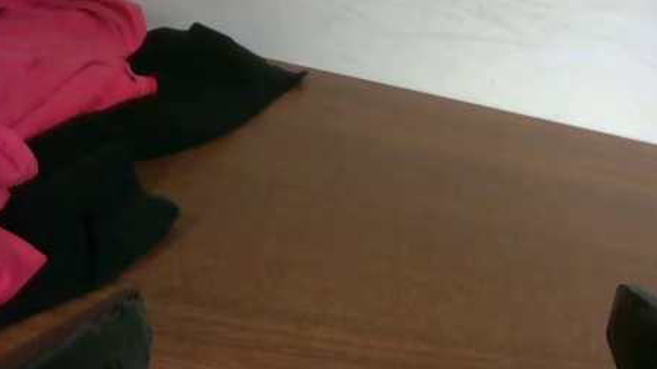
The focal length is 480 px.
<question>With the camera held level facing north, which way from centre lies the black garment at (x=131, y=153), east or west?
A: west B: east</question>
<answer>A</answer>
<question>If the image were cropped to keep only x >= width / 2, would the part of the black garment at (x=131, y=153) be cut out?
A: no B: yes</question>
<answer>B</answer>
